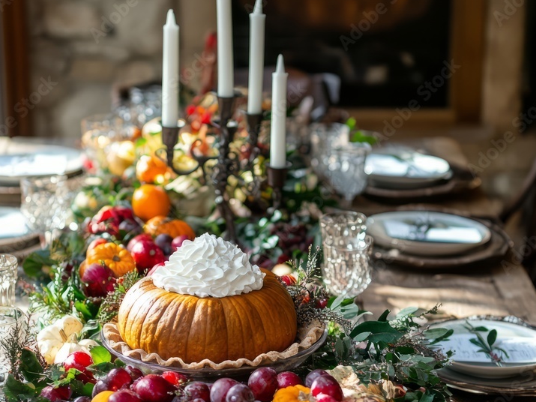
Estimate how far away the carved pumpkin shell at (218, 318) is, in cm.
118.8
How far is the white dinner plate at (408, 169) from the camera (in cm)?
258.0
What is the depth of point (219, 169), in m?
1.683
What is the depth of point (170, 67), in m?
1.616
